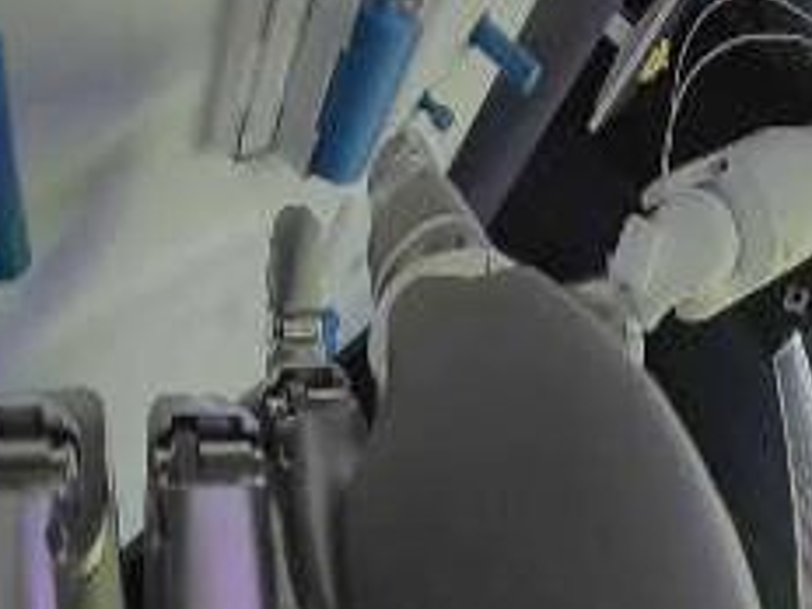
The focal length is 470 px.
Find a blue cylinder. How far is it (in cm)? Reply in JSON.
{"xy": [376, 61], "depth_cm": 15.3}
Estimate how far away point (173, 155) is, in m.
0.143
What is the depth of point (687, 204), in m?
0.357
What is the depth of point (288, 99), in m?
0.154
